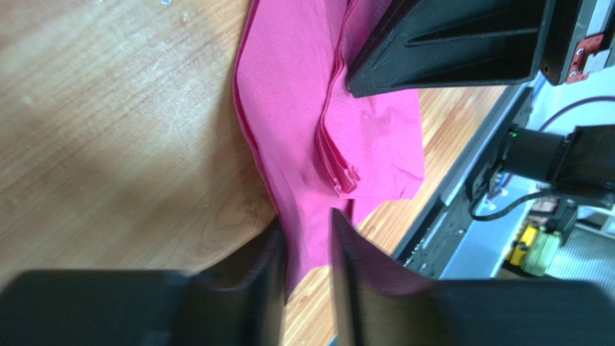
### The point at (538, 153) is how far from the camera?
37.8 cm.

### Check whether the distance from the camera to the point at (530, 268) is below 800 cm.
Yes.

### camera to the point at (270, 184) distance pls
14.7 cm.

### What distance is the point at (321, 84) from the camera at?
15.4 cm.

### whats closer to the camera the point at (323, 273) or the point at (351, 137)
The point at (351, 137).

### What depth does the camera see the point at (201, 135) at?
11.9 cm.

